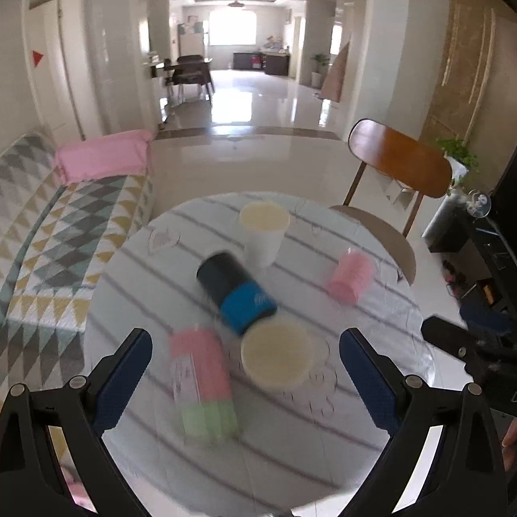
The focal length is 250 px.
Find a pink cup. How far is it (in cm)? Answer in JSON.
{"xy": [351, 277], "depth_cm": 32.5}
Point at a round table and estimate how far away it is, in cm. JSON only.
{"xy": [349, 449], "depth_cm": 22.0}
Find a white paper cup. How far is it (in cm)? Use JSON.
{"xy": [263, 233], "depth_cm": 32.9}
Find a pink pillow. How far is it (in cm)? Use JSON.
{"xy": [104, 157], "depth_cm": 111.3}
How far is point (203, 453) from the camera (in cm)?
22.1
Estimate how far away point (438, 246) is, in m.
1.356
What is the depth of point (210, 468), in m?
0.209
